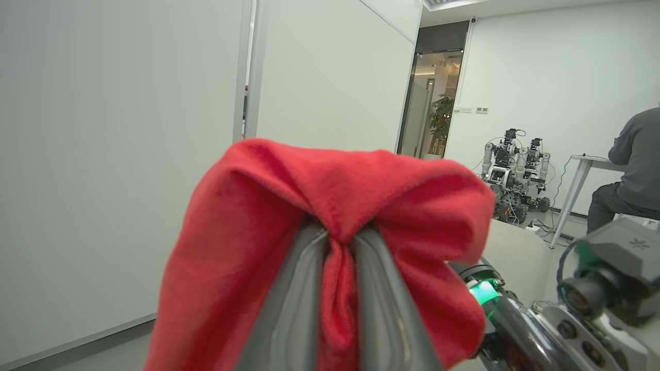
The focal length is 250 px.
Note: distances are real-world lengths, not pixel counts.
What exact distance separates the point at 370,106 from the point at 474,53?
11.606 feet

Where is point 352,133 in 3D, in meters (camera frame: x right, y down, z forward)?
(0.111, -0.218, 1.231)

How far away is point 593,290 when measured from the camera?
104 millimetres

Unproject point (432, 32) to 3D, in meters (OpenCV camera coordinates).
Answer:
(1.742, -2.475, 4.212)

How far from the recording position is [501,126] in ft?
11.63

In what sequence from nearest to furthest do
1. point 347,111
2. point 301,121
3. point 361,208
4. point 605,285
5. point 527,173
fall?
point 361,208
point 605,285
point 301,121
point 347,111
point 527,173

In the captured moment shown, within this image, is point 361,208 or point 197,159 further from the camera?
point 197,159

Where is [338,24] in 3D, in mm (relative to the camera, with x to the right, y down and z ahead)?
(36, -622, 1011)

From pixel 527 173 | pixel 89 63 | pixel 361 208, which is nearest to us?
pixel 361 208

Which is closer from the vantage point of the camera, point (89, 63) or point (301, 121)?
point (89, 63)

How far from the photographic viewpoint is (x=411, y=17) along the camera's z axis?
1.39 metres

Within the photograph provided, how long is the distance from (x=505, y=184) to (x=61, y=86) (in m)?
3.18

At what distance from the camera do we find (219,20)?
2.247 ft

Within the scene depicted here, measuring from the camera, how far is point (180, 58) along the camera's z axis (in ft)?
2.10

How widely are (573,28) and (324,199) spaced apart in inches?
180.09

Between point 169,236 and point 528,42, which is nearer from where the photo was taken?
point 169,236

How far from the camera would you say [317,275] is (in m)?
0.07

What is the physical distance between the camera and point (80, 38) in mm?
490

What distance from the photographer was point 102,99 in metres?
0.54

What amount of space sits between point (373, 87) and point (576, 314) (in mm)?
1273

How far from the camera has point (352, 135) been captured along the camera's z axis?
4.051 ft

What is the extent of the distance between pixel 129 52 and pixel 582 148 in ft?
13.97

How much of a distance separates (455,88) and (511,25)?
1.08m
